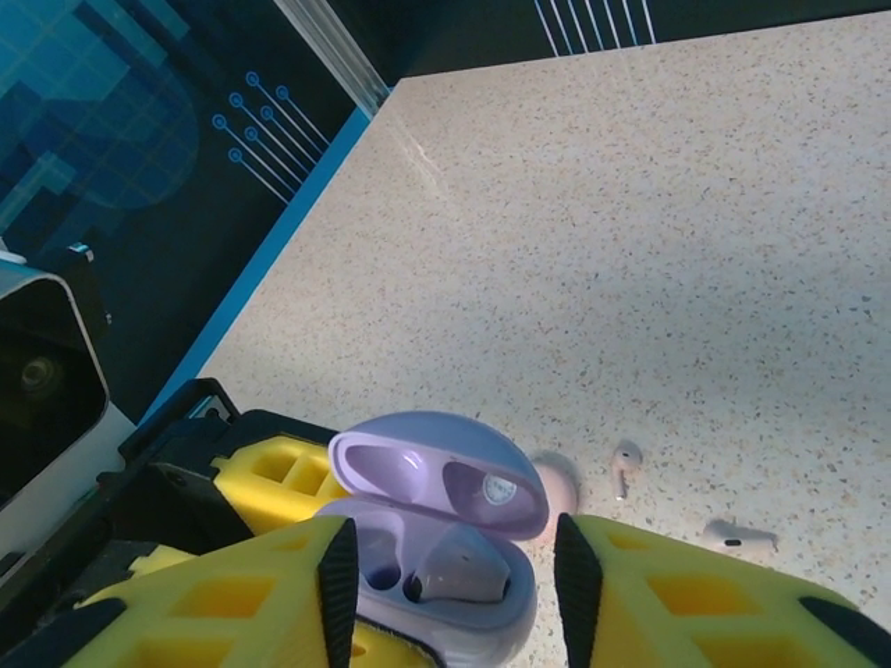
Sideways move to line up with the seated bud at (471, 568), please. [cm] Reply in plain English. 0.3 centimeters right, roughly.
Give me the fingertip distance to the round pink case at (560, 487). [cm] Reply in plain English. My estimate: 25.7 centimeters.
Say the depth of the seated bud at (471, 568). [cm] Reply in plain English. 10.2 centimeters.
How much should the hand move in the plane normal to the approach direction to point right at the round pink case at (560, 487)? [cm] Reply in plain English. Move the gripper 6.7 centimeters right and 15.8 centimeters down.
